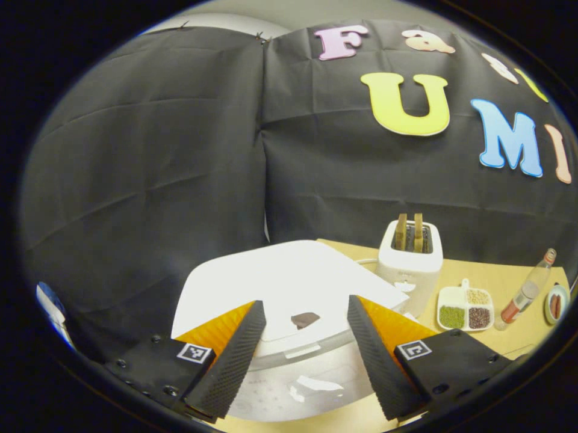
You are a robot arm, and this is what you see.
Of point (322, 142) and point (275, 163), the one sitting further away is point (275, 163).
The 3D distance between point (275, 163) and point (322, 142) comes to 26.3 cm.
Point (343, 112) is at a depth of 64.2 cm.
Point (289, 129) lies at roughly 80.5 cm from the camera.
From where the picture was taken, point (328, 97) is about 65.6 cm away.
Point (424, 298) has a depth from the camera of 28.6 cm.
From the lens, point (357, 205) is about 73.6 cm away.
